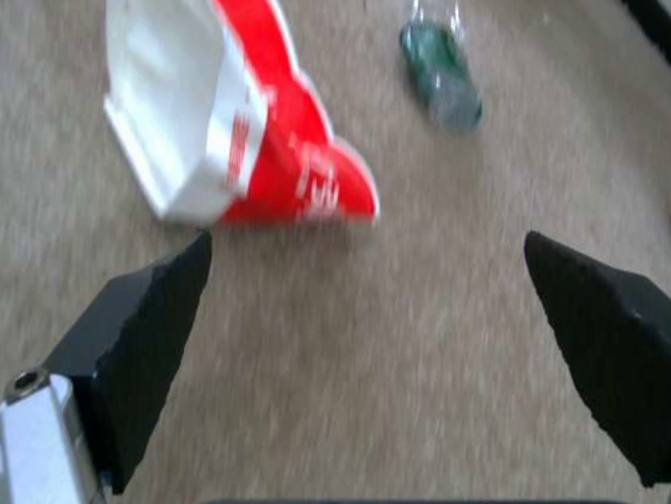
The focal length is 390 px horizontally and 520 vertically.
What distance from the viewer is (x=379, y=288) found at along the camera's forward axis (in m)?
0.228

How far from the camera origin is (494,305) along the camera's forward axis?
265mm

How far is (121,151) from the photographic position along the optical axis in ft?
0.629

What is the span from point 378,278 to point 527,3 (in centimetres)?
47.9

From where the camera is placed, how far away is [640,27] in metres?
0.819

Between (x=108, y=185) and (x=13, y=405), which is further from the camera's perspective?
(x=108, y=185)

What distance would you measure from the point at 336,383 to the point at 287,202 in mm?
72

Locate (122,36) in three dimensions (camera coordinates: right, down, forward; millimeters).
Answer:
(-100, -76, 179)

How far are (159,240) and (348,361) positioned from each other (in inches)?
4.09

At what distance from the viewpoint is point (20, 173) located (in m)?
0.168

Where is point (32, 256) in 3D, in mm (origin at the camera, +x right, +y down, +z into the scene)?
(-125, 1, 158)

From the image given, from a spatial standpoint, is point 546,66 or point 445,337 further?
point 546,66

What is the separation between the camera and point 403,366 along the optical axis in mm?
215

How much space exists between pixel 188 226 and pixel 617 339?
0.577 ft

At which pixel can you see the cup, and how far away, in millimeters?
[227, 120], 158 millimeters

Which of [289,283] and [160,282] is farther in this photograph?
[289,283]

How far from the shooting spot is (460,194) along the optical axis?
0.296 metres

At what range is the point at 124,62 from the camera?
0.182 meters
